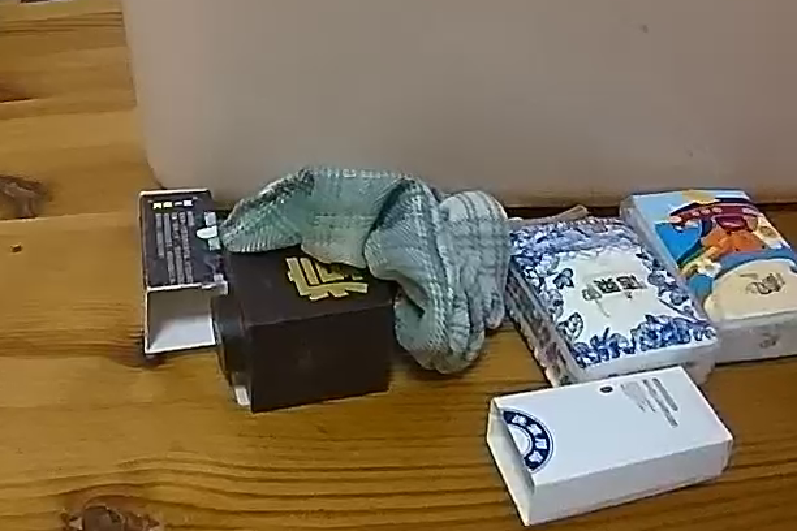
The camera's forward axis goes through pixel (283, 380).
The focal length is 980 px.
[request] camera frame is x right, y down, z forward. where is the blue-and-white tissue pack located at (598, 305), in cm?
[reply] (8.9, -1.0, 27.0)
